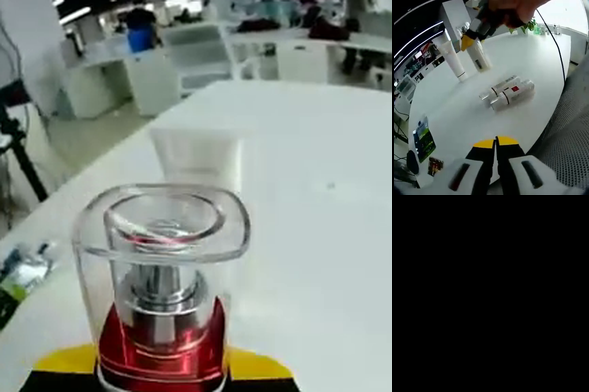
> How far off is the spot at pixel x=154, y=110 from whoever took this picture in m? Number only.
2.80
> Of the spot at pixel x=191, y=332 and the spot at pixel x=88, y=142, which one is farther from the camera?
spot at pixel x=88, y=142
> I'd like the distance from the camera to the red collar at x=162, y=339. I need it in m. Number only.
0.07
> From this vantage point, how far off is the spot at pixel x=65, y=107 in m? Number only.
3.51
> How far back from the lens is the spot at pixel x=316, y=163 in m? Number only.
0.45
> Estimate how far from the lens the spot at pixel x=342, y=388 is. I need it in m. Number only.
0.18
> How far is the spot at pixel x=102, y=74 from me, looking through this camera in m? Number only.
3.14
